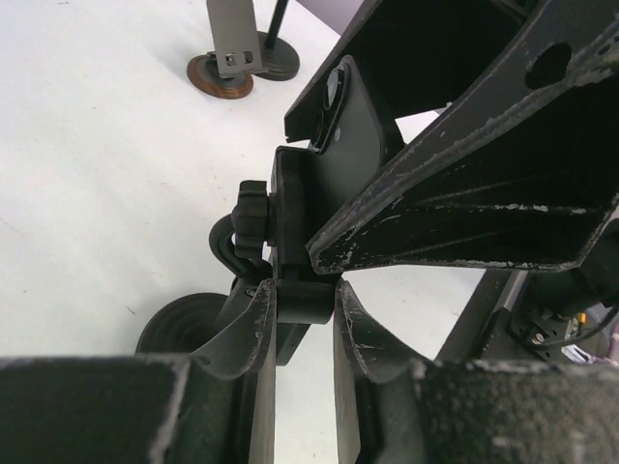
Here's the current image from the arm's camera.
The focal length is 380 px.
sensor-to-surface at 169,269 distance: 35.4 centimetres
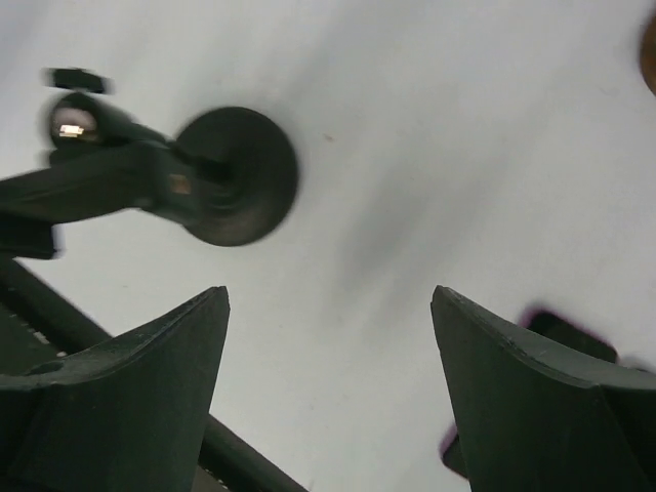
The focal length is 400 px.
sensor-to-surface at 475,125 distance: 31.0 centimetres
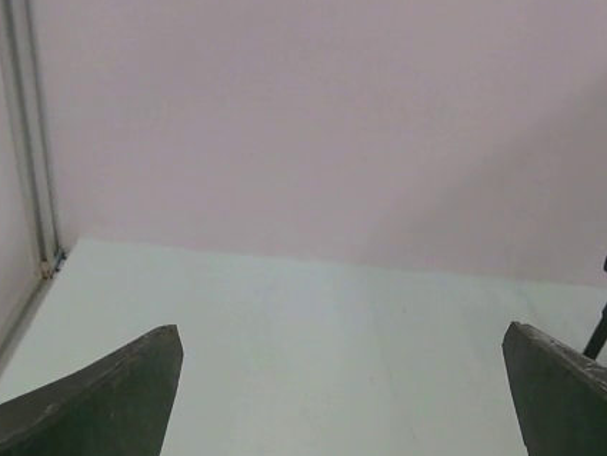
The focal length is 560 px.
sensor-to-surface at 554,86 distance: 72.0 centimetres
